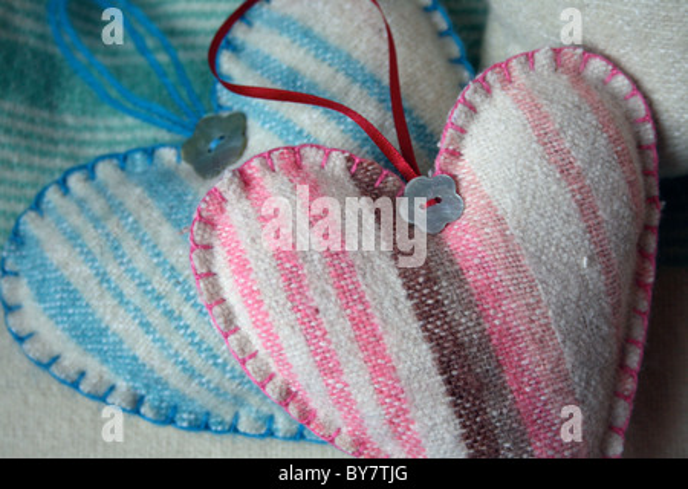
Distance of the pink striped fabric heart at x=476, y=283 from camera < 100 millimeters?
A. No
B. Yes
A

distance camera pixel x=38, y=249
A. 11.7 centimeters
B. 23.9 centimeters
B

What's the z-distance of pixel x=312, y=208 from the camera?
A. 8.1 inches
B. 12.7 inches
A

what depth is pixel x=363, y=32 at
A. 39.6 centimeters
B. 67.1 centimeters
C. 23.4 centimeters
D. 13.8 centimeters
C

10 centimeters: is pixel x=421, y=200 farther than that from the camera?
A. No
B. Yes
B

